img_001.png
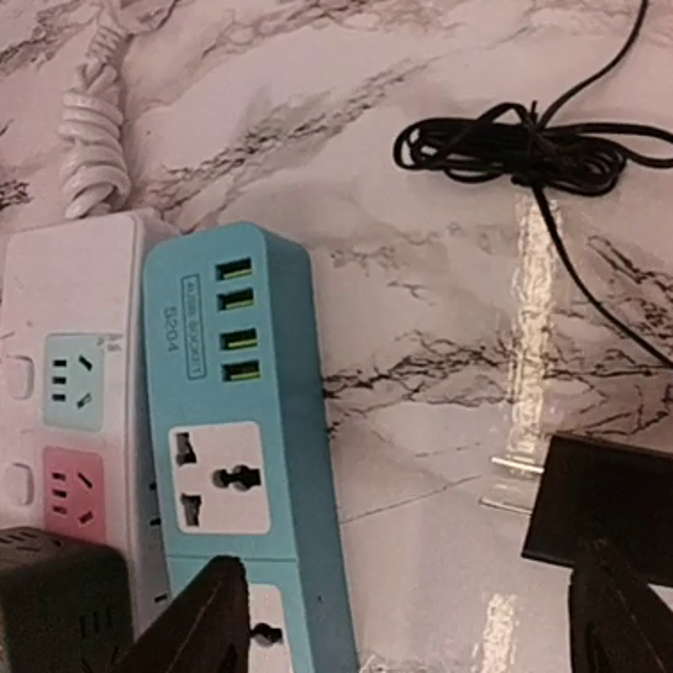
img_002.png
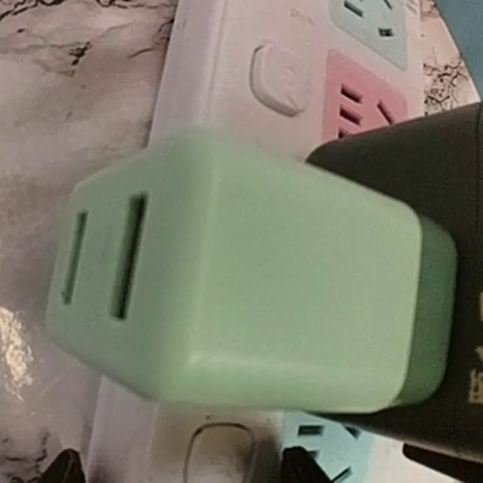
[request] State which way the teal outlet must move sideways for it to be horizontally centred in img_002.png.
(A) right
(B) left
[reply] (B)
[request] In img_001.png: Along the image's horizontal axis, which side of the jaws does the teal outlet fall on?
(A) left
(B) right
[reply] (A)
